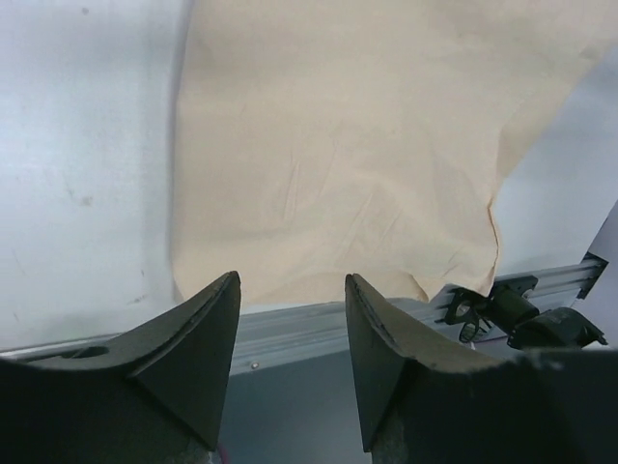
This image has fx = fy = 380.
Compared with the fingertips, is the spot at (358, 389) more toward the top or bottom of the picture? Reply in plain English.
The spot at (358, 389) is nearer the bottom of the picture than the fingertips.
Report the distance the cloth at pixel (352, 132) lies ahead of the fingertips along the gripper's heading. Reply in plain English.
Roughly 8.8 inches ahead of the tips.
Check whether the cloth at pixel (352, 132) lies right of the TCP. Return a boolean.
True
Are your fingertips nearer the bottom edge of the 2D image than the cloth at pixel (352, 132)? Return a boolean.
True.
